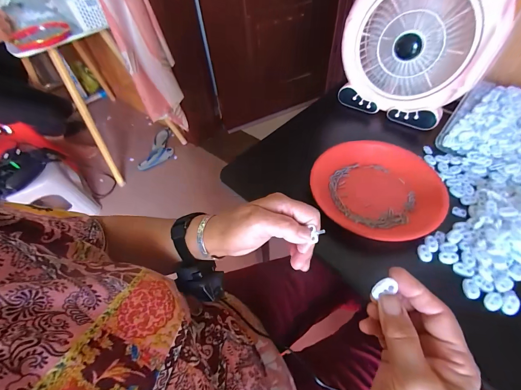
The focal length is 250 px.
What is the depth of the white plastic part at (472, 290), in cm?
31.3
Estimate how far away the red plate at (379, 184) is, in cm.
40.6
